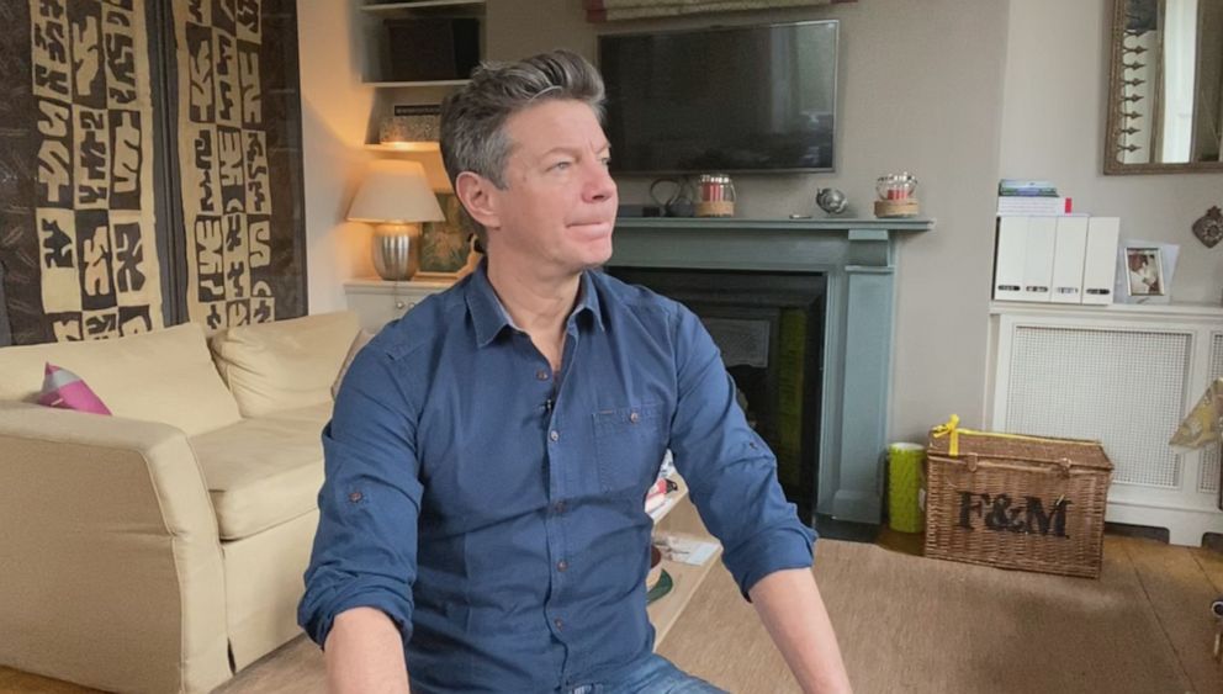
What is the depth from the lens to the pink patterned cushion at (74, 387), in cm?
233.6
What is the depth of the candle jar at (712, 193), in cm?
338.9
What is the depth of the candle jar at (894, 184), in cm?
316.2
